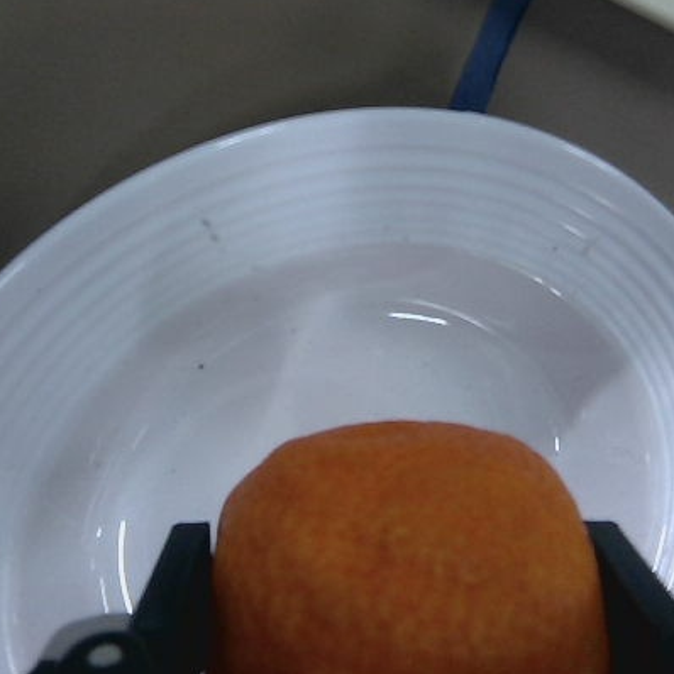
**Question:** Aligning with the orange at (390, 549). Lateral correction? Vertical correction? Tell me briefly.
**Answer:** 0.3 cm left and 1.8 cm up should do it.

**Question:** Tell me the sideways offset of the plate at (322, 270) relative to the end effector. Tell me briefly.
**Answer:** From here, 1.4 cm left.

**Question:** In the camera's picture, would you move the gripper up or down to point at the plate at (322, 270)? Tell me briefly.
**Answer:** Shift up.

**Question:** Range to the plate at (322, 270)? Tell me briefly.
**Answer:** It's 17.5 cm away.

**Question:** How far is the orange at (390, 549) from where the picture was taken? Tell me briefly.
**Answer:** That's 12.4 cm.

